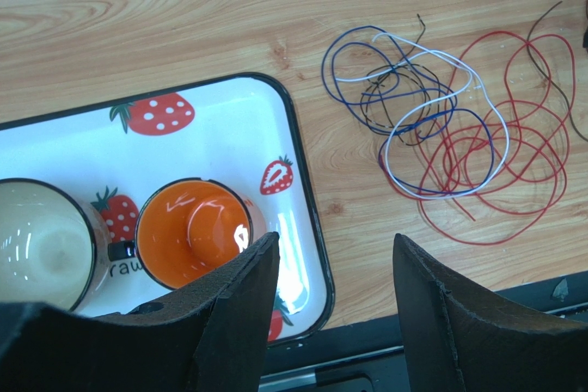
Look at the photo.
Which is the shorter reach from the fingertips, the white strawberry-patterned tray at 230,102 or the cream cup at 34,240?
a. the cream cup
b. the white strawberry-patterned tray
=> b
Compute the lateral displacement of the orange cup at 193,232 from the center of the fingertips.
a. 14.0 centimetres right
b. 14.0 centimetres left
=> b
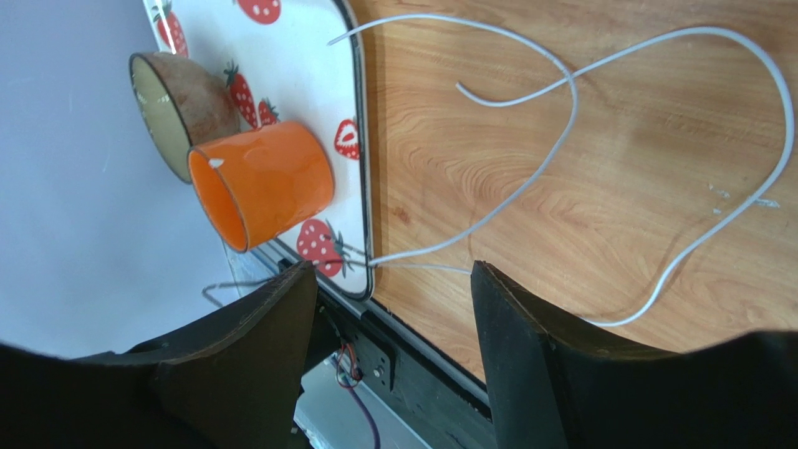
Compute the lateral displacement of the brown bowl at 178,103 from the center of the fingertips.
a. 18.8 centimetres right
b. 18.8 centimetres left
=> b
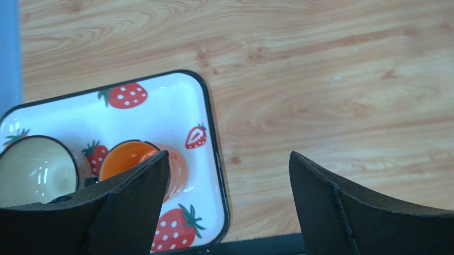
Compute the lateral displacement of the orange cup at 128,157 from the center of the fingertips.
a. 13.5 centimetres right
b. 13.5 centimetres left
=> b
